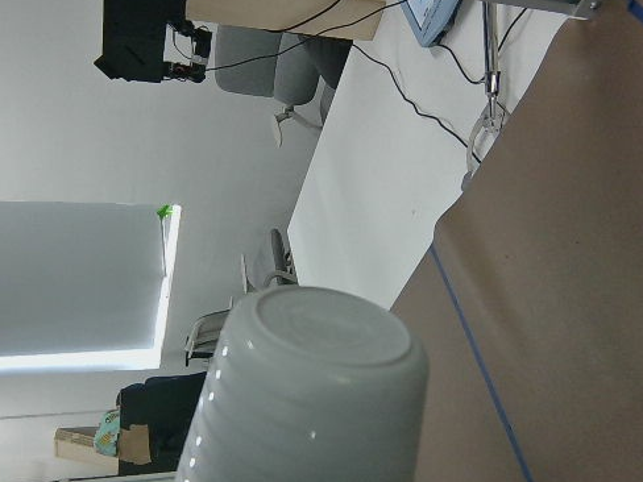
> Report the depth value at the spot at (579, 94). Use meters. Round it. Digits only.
0.58
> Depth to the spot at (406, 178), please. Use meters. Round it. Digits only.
1.13
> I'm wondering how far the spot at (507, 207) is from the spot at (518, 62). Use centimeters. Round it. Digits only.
26
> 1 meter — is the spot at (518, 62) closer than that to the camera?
Yes
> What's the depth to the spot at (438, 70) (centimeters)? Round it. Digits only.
102
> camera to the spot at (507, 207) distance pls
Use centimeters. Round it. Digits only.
68
